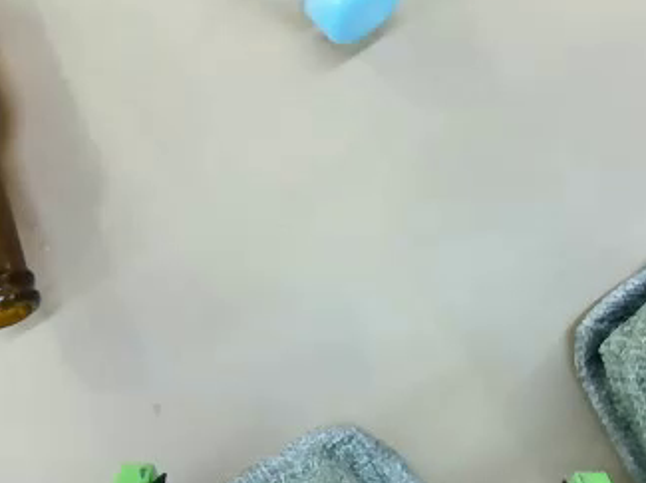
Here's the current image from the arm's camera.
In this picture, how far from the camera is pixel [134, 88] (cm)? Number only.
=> 28.0
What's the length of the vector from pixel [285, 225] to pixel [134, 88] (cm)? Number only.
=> 8.6
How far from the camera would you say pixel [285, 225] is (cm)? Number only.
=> 26.1
